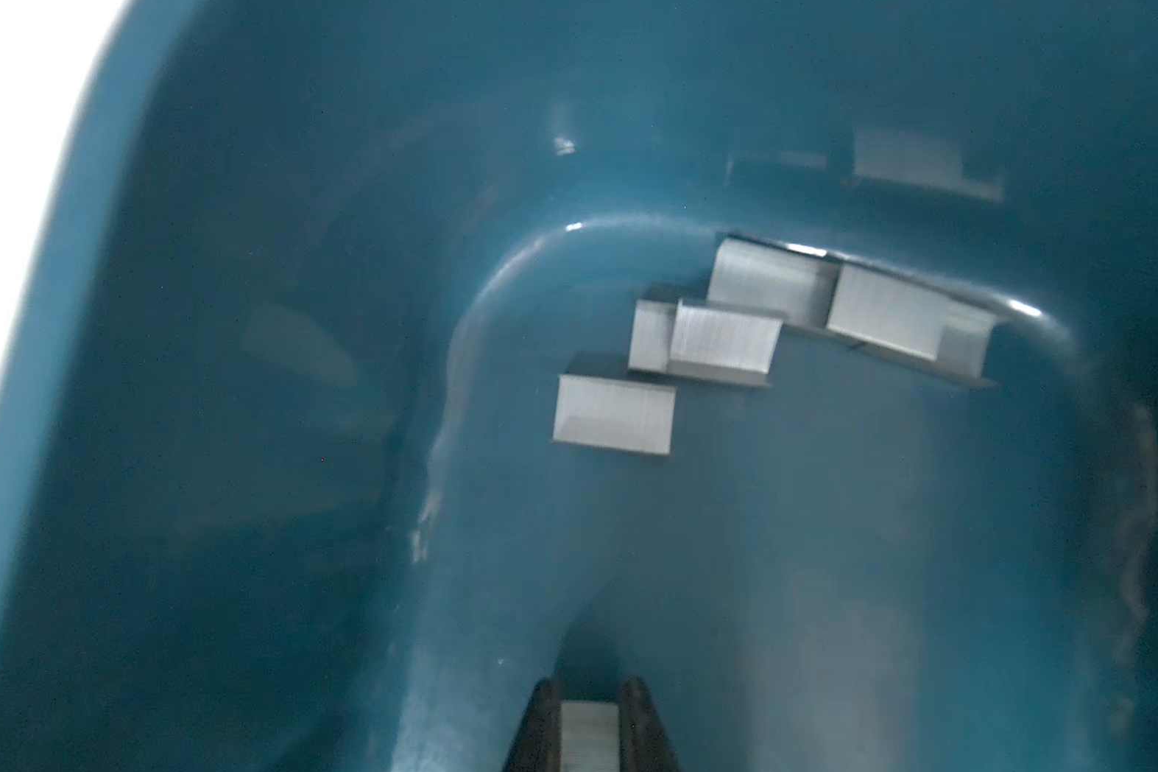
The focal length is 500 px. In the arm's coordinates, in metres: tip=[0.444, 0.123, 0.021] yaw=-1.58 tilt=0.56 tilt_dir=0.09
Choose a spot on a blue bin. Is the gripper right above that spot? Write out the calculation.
Blue bin: pixel (948, 606)
Where the gripper would land: (585, 699)
Gap right in the image ≈ 0.072 m
Gap up in the image ≈ 0.016 m
Image right, in the arm's axes = (cos(yaw), sin(yaw)) = (cos(-1.58), sin(-1.58)) = (-0.009, -1.000)
Image up, in the arm's axes = (-sin(yaw), cos(yaw)) = (1.000, -0.009)
Move = gap right × image right + gap up × image up = 0.072 × (-0.009, -1.000) + 0.016 × (1.000, -0.009) = (0.015, -0.072) m
Goal = tip + move = (0.444, 0.123) + (0.015, -0.072) = (0.459, 0.051) m
Distance to move = √(0.015² + (-0.072)²) = 0.074 m
Lined up (within 0.02 m)? 0.074 ≥ 0.02, so no
